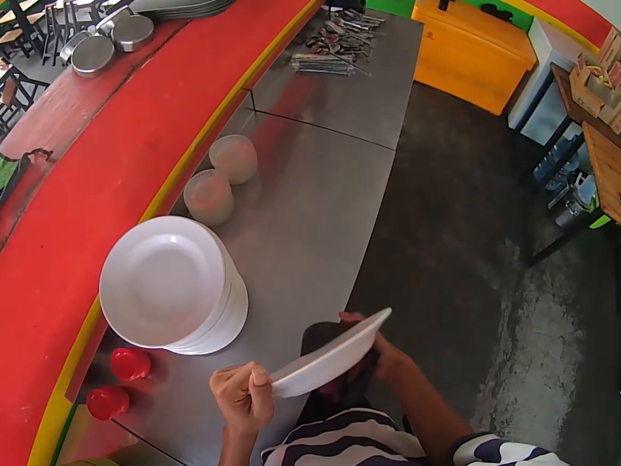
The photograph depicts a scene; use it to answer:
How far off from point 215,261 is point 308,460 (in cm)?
32.4

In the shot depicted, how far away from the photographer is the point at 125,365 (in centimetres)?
56.4

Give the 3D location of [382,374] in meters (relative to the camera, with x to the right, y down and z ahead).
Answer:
(0.120, 0.221, 0.478)

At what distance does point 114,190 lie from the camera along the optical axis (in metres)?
0.582

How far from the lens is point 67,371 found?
0.531 metres

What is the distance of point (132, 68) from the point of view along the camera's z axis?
1.724 ft

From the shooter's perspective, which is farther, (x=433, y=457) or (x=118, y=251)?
(x=118, y=251)

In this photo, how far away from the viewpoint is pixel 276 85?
3.642ft

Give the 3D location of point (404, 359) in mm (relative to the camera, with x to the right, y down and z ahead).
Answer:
(143, 183, 443)

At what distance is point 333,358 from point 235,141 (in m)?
0.673

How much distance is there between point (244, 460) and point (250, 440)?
0.037 m

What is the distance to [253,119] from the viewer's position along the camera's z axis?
1.017 meters

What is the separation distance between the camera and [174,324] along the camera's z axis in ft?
1.467

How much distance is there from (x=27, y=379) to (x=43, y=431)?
0.178 metres

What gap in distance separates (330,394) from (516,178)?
2179 millimetres

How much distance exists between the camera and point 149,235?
0.494m

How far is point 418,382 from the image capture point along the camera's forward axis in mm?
428

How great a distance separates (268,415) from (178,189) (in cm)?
62.7

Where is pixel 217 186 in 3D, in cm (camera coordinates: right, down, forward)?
(-22.5, -11.5, 77.2)
